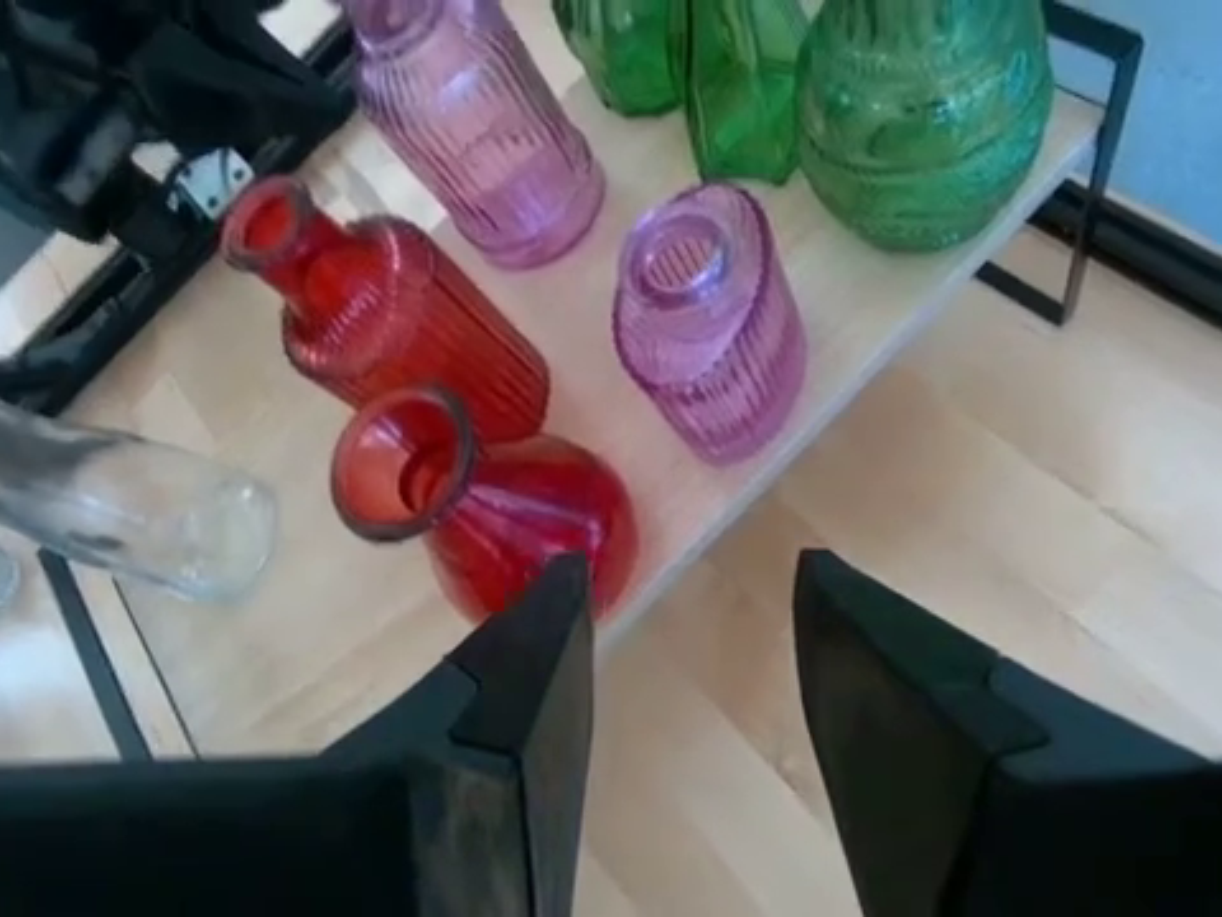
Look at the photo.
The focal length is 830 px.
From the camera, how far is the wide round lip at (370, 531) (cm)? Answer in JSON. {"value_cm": 20.5}
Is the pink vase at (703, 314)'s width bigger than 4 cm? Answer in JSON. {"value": true}
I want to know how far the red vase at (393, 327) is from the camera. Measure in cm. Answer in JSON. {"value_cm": 24.3}
